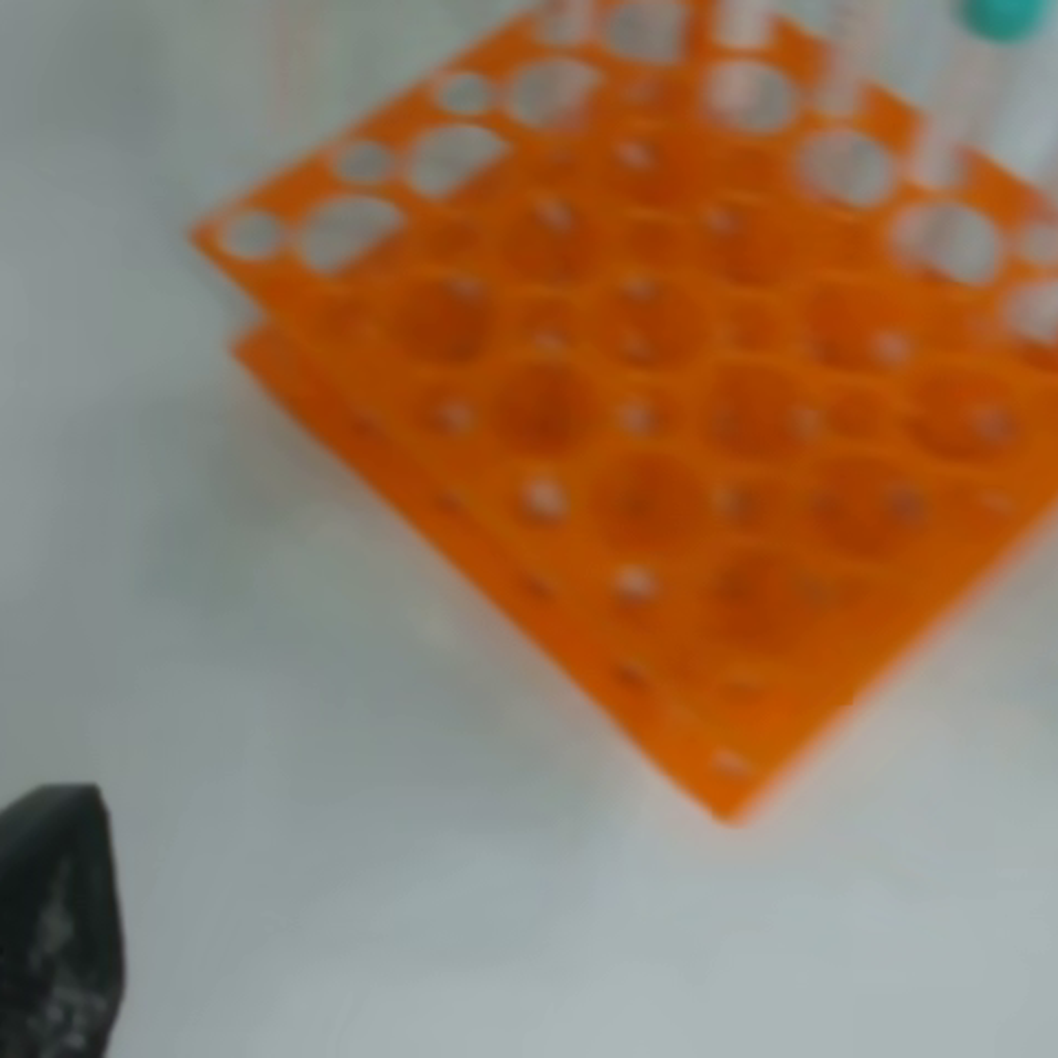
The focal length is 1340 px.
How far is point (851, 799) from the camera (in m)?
0.342
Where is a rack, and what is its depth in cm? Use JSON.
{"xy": [704, 444], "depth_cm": 33.4}
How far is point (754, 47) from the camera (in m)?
0.377
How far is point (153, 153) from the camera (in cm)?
42.6
